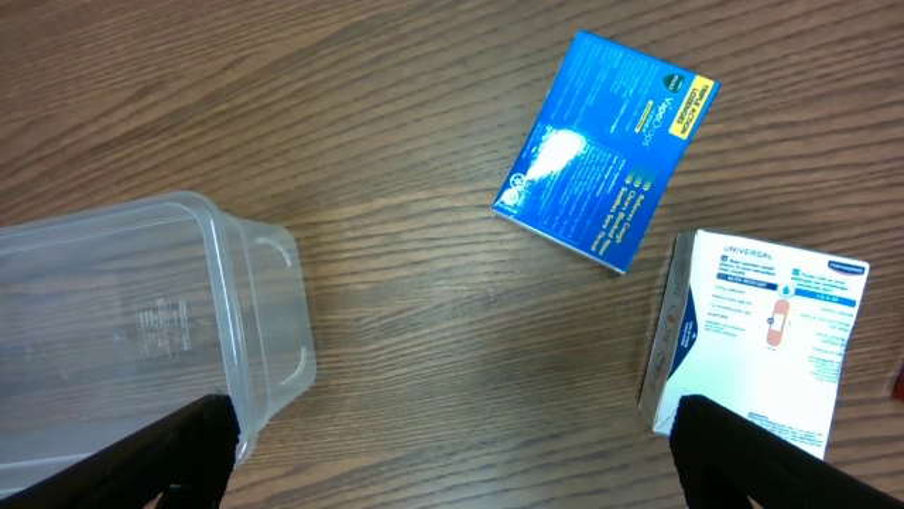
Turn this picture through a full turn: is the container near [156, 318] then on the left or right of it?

Left

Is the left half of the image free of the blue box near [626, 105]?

Yes

